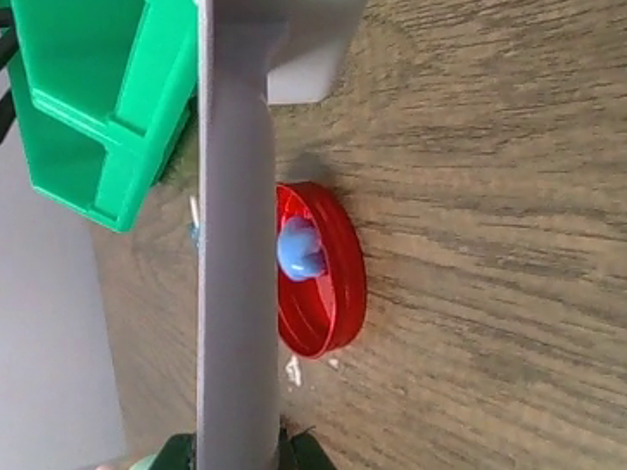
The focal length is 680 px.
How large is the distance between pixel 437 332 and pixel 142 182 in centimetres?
20.8

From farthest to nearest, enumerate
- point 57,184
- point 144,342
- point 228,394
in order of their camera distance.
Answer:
point 144,342, point 57,184, point 228,394

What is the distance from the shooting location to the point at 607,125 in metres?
0.136

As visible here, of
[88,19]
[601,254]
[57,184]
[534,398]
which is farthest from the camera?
[57,184]

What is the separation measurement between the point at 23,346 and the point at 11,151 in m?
0.228

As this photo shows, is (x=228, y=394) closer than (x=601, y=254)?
Yes

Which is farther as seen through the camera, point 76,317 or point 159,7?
point 76,317

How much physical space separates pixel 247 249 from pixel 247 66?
26mm

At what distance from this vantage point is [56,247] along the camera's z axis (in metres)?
0.762

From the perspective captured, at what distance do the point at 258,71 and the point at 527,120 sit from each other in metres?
0.083

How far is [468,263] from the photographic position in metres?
0.179

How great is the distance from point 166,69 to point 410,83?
0.368 feet

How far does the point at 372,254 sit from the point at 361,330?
31 mm

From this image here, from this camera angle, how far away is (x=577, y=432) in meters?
0.158

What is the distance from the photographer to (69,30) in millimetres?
317

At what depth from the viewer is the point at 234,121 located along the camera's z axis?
0.084 m

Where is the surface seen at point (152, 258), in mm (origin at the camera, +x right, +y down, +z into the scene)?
(-119, 17, 490)

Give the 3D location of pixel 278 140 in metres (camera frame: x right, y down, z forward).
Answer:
(-0.014, -0.037, 0.265)

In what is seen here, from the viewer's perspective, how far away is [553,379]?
0.161 metres

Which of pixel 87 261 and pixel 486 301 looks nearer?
pixel 486 301

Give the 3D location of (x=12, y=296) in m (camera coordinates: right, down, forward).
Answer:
(-0.347, 0.071, 0.744)

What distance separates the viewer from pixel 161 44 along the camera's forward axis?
9.65 inches

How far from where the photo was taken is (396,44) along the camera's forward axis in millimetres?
188
